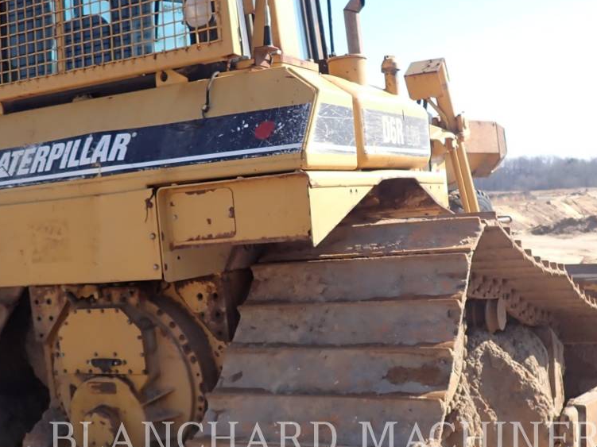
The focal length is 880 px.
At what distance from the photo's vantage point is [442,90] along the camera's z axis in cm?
658

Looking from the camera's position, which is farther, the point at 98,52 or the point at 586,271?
the point at 586,271

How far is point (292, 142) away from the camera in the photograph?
3095 millimetres

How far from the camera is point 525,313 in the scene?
4583 mm

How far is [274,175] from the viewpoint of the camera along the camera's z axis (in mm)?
3110

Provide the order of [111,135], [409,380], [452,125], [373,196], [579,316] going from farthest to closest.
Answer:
[452,125], [579,316], [373,196], [111,135], [409,380]

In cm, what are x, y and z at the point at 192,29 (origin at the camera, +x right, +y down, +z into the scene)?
(-42, -76, 350)

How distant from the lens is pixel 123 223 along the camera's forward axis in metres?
3.33

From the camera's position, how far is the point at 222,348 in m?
3.70

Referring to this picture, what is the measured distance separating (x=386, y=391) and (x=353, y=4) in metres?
2.49

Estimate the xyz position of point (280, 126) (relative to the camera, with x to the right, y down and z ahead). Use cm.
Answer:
(-6, -34, 314)

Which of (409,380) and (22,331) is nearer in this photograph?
(409,380)

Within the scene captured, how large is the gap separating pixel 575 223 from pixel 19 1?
89.5ft

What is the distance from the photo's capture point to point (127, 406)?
144 inches

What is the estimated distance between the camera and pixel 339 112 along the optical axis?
3.36m

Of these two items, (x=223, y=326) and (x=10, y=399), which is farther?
(x=10, y=399)

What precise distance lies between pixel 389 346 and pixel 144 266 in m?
0.97

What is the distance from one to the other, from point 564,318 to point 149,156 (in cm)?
295

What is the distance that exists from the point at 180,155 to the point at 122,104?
0.48m

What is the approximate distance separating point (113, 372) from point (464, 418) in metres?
1.46

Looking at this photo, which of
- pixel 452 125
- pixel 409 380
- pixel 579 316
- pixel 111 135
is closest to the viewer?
pixel 409 380

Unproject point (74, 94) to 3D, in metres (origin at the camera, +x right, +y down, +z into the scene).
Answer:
(-0.98, -0.57, 3.91)

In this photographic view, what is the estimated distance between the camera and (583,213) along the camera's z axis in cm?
3703
